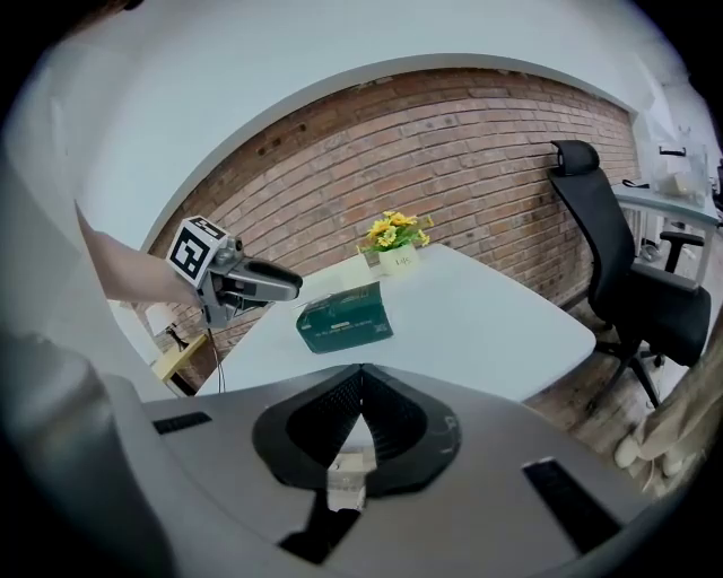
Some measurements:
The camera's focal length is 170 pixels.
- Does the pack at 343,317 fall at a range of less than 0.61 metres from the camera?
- yes
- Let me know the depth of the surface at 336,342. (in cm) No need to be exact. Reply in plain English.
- The distance between the lens and the surface at 336,342 is 29 centimetres.
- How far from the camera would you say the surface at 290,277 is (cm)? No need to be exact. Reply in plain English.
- Relative to the camera, the surface at 290,277 sits at a depth of 27 centimetres.
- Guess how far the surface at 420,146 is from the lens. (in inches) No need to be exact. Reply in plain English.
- From where the picture was taken, the surface at 420,146 is about 20 inches away.
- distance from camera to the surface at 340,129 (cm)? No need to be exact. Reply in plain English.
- The surface at 340,129 has a depth from the camera of 50 centimetres.
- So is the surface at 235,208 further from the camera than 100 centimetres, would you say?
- no
